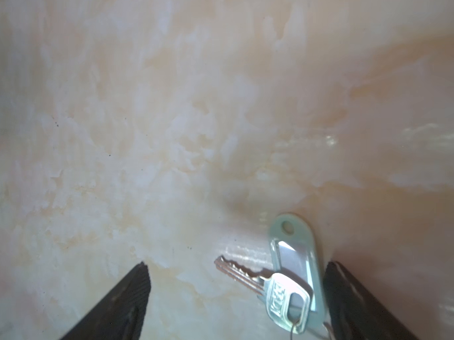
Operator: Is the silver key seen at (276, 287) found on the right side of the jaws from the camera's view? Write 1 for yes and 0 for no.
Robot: 1
